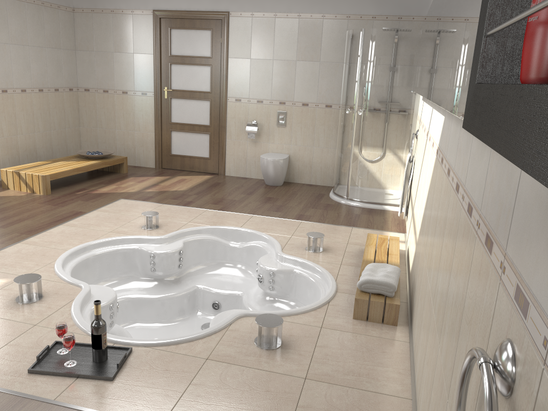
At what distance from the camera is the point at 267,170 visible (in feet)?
19.6

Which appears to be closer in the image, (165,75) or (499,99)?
(499,99)

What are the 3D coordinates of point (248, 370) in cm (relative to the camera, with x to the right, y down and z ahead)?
(-12, 80, 229)

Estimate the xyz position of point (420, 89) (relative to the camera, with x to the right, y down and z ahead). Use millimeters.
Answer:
(1012, -799, 3271)

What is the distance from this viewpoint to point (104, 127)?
22.6 ft

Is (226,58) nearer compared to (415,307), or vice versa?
(415,307)

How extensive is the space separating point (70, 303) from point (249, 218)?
2.15 m

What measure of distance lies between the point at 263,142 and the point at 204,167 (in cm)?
95

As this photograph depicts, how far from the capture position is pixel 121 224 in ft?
14.2

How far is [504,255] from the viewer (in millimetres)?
936

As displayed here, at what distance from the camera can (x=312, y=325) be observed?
274 centimetres

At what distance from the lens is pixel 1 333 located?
2491 mm

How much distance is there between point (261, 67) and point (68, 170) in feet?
8.79

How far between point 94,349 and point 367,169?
3703 millimetres

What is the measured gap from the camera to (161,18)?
6311 millimetres

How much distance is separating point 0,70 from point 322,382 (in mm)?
5273

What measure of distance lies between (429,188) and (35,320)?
7.61 ft

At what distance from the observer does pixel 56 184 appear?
563 centimetres

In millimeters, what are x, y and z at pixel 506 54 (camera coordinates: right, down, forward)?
(323, -209, 660)

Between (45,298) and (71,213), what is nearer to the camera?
(45,298)

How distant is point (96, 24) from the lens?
6544mm

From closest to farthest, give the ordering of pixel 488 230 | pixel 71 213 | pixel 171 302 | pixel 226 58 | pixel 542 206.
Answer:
pixel 542 206 → pixel 488 230 → pixel 171 302 → pixel 71 213 → pixel 226 58

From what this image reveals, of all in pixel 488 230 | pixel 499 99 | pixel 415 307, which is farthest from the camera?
pixel 415 307
